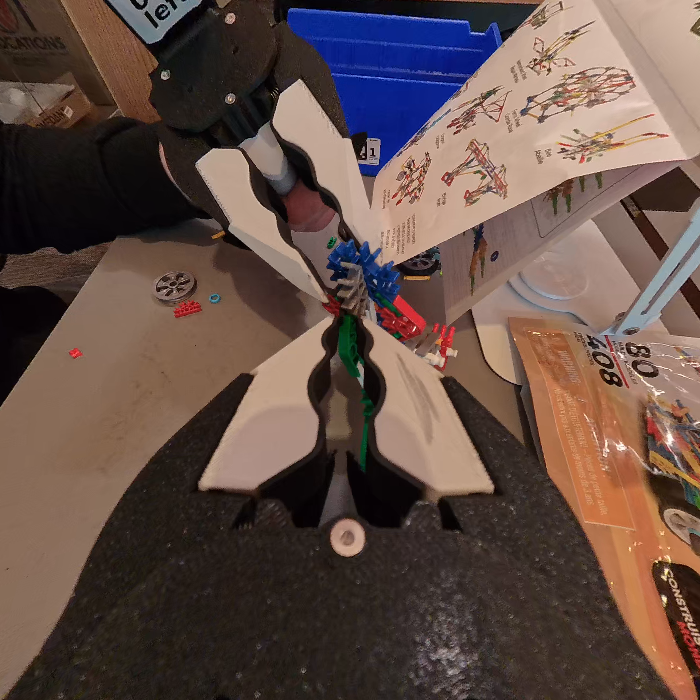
* **which nearer the surface at <277, 474> or the surface at <434, 172>:** The surface at <277, 474>.
* **the surface at <215, 494> range from camera:** 6.2 centimetres.
* **more remote of the surface at <228, 456> and the surface at <567, 430>:** The surface at <567, 430>.
* **depth to the surface at <575, 221>:** 14.3 centimetres.
* **measured depth of the surface at <687, 621>:** 15.0 centimetres.
